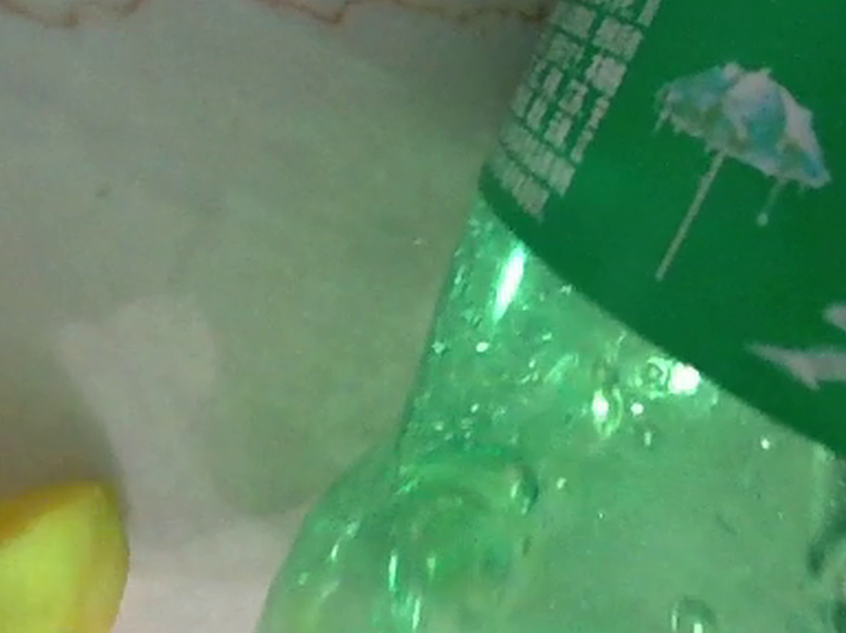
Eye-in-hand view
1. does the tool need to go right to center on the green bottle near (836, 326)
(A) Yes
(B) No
A
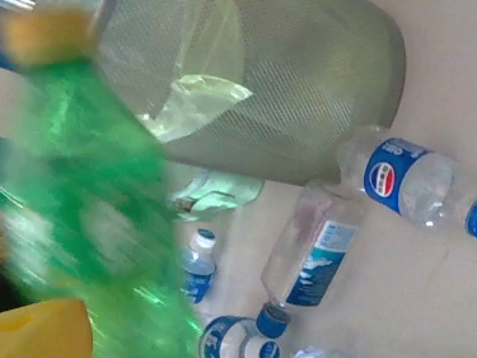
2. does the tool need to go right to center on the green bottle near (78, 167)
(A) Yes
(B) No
B
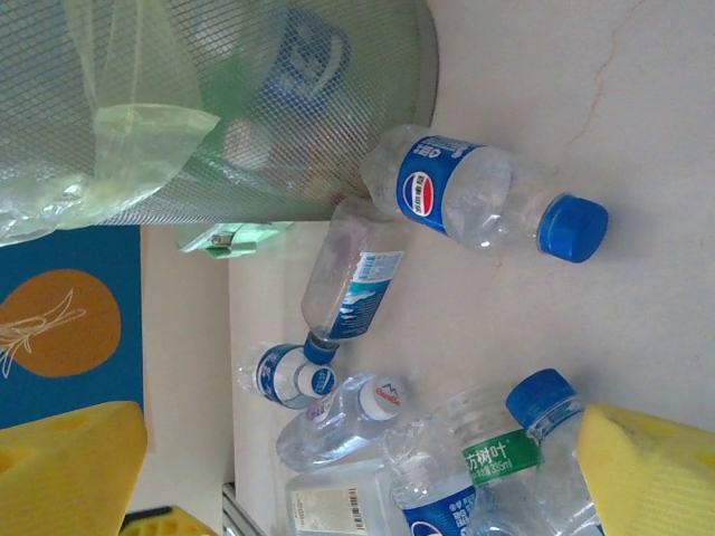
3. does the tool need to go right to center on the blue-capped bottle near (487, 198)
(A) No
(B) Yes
B
